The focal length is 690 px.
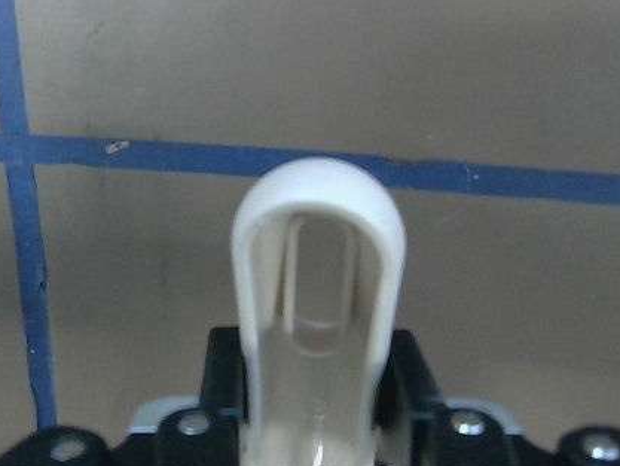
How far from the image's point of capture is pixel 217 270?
0.227m

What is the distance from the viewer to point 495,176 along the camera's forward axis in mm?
209

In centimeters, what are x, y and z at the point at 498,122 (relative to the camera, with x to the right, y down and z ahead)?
(5.5, -3.2, 20.4)

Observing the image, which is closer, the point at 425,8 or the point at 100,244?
the point at 425,8

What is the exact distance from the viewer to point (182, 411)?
110 millimetres

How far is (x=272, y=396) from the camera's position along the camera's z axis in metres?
0.160

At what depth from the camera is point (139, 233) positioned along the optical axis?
22.5cm

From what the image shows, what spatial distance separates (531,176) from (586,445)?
116 mm

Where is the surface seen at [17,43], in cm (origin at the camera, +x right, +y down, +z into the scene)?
(-9.2, -6.0, 20.9)

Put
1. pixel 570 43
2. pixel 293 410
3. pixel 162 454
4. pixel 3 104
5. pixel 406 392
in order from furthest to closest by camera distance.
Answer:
1. pixel 3 104
2. pixel 570 43
3. pixel 293 410
4. pixel 406 392
5. pixel 162 454

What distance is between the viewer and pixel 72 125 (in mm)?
216

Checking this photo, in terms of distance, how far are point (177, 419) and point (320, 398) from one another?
0.200 ft

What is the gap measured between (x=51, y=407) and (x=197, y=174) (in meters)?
0.107

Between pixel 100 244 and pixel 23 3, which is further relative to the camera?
pixel 100 244

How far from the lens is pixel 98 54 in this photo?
208 mm

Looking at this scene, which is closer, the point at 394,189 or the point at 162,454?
the point at 162,454

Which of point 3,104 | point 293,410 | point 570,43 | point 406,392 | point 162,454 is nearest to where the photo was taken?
point 162,454

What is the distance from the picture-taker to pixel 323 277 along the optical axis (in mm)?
223

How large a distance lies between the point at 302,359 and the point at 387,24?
100 mm

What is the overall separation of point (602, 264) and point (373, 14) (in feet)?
0.333

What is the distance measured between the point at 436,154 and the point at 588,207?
0.047 m

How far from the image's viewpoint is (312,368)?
0.528ft

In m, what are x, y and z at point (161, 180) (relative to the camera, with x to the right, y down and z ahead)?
(-0.048, -0.017, 0.219)
